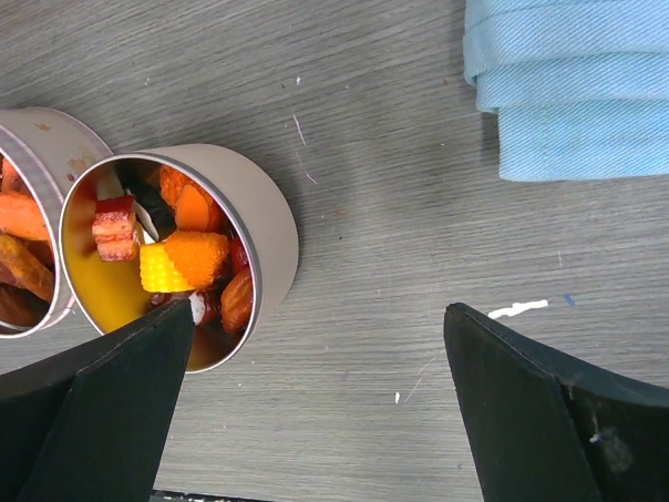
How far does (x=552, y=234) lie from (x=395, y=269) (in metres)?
0.08

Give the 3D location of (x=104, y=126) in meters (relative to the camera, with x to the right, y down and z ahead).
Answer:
(-0.144, -0.077, 0.267)

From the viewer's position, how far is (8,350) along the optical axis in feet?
1.20

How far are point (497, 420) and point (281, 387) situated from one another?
208mm

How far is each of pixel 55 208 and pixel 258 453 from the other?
0.711 ft

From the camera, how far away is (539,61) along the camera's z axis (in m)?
0.16

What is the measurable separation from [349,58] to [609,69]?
0.372ft

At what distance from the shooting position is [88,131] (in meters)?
0.27

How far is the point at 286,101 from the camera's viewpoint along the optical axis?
231 millimetres

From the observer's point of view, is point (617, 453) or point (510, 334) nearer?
point (617, 453)

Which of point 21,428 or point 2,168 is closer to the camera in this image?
point 21,428

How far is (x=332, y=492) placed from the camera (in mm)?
309

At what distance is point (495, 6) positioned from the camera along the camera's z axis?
15.9 centimetres

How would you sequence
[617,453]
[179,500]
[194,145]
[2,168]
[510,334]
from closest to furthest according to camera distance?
[617,453], [510,334], [194,145], [2,168], [179,500]

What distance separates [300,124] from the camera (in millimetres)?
233

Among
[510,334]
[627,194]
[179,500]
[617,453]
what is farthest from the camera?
[179,500]

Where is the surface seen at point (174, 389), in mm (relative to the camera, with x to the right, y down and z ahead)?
(-49, 42, 131)

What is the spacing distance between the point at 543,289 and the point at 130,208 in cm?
21.8

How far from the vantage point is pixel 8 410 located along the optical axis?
62 mm

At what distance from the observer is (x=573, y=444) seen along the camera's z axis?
73 mm

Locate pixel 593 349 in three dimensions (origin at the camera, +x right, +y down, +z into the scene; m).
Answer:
(0.134, 0.051, 0.227)

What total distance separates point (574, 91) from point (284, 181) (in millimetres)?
145

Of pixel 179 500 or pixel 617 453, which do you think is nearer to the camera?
pixel 617 453
